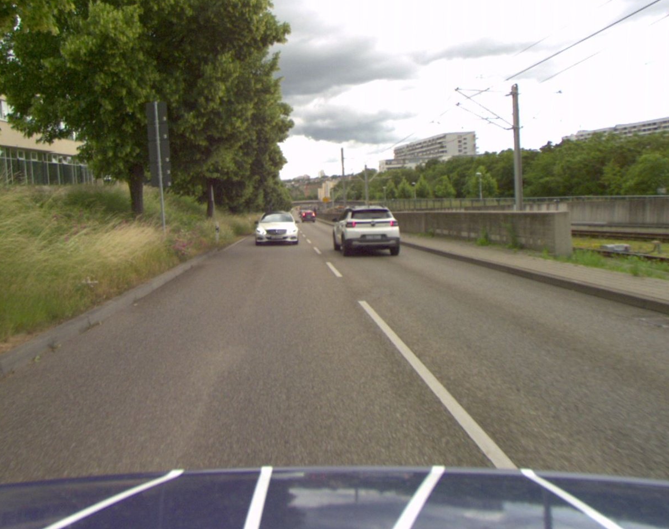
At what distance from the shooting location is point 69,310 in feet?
22.7

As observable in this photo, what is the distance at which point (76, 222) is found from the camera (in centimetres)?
1228

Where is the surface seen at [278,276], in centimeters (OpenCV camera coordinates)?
(-147, 27, 1248)

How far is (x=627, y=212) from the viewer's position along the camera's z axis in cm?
2771

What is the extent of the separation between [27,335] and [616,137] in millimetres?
89614

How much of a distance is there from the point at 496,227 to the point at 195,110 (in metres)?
10.3

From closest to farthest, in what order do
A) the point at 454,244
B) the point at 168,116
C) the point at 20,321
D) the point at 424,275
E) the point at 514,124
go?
1. the point at 20,321
2. the point at 424,275
3. the point at 168,116
4. the point at 454,244
5. the point at 514,124

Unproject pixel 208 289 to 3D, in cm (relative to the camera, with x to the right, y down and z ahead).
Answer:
(-274, 51, 1051)

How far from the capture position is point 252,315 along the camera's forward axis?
795 cm

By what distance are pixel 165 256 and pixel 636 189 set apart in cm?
7124

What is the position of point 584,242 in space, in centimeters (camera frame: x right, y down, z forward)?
(1084, -111, 2437)

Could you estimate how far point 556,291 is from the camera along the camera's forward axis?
9764mm

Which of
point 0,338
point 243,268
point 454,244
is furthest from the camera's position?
point 454,244

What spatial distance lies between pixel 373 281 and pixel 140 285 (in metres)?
5.00

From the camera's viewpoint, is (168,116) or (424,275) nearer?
(424,275)

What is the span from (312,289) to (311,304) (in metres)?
1.55

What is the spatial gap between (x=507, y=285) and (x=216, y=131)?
9689mm

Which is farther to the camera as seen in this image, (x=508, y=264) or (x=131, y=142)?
(x=131, y=142)

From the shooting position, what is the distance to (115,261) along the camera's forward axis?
8518 millimetres

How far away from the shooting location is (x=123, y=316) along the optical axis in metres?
7.83

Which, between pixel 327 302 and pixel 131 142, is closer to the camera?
pixel 327 302

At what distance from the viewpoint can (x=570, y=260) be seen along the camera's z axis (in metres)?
13.3

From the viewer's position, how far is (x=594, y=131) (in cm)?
8157
